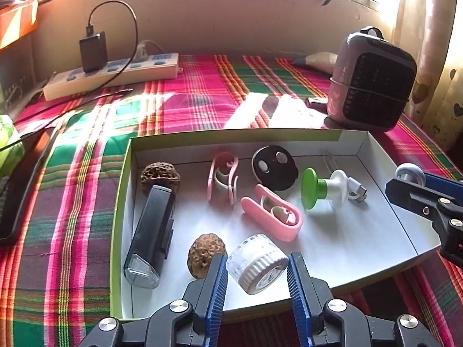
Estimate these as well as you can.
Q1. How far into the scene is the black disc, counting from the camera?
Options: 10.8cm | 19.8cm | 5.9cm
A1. 19.8cm

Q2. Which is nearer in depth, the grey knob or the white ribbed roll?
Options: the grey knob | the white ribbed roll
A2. the white ribbed roll

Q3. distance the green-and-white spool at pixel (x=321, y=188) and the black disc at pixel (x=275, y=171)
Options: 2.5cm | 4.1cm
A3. 4.1cm

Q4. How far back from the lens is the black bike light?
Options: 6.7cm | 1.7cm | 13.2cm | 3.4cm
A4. 13.2cm

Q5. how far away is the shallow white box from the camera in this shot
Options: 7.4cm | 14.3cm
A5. 14.3cm

